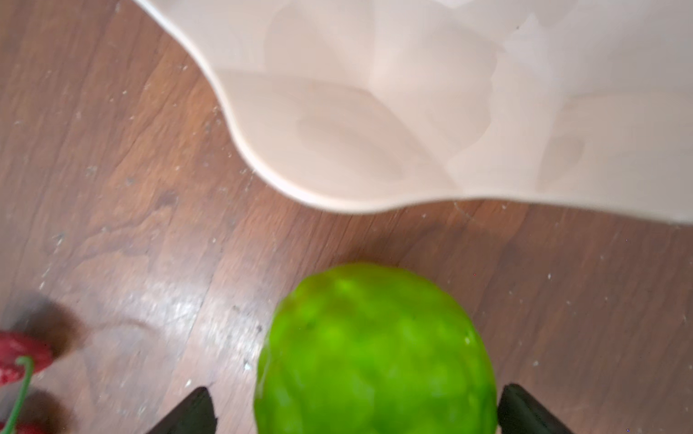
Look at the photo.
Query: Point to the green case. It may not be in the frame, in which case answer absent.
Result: absent
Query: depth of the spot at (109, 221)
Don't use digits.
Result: one hundred forty-one millimetres
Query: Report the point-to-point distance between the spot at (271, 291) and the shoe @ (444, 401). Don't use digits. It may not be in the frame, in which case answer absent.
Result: absent
